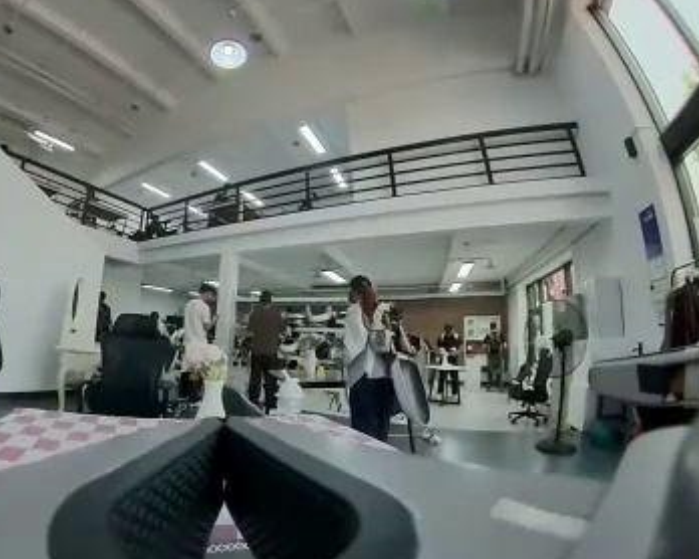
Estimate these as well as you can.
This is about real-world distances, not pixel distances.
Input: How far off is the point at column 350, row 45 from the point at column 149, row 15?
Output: 306.4 cm
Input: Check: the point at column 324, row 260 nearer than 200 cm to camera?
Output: no
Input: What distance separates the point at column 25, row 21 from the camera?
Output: 174.5 cm
